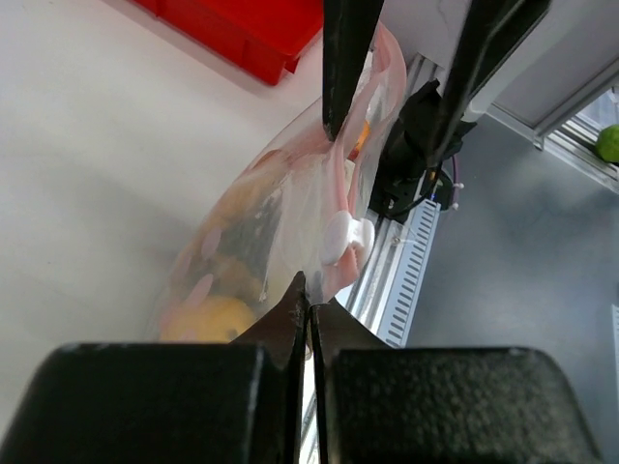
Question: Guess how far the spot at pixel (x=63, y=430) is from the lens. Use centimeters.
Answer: The camera is 3.0 centimeters from the spot at pixel (x=63, y=430).

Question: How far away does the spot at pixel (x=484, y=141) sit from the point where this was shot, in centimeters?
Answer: Somewhere near 70.1 centimeters.

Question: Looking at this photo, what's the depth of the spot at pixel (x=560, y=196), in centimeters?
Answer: It's roughly 70.5 centimeters from the lens.

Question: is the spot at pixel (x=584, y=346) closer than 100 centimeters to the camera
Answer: yes

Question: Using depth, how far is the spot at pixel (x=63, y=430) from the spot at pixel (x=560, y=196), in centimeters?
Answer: Roughly 83.7 centimeters in a straight line.

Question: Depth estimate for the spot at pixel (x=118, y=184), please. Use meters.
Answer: Depth: 0.437 meters.

